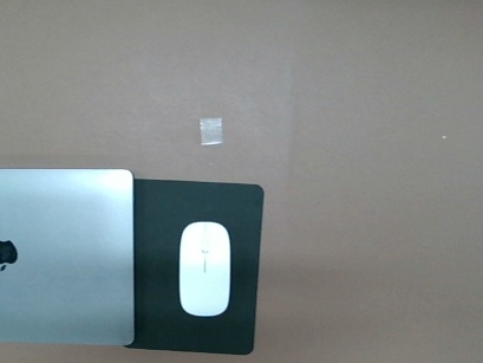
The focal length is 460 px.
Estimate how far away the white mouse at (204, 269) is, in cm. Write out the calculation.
Physical size ≈ 11.4 cm
Edges: (204, 221), (204, 316)
Apparent size = 316 - 221 = 95 px
Distance from the camera = focal length * physical size / apparent size = 460 * 11.4 / 95 = 55.2 cm
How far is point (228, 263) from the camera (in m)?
0.541
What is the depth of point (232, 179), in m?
0.532
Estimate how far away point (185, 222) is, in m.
0.540
